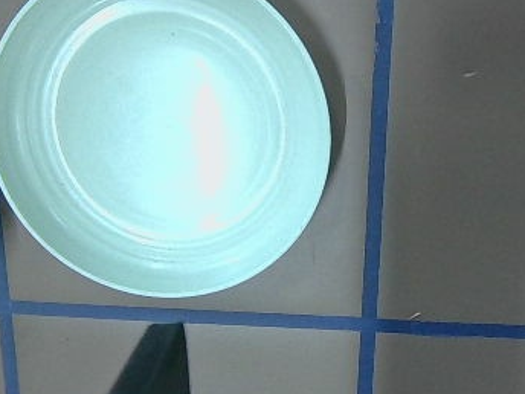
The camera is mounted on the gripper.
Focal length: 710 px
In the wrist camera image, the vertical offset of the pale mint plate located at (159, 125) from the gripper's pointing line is 0.006 m up.
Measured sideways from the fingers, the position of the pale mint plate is 0.129 m to the left.
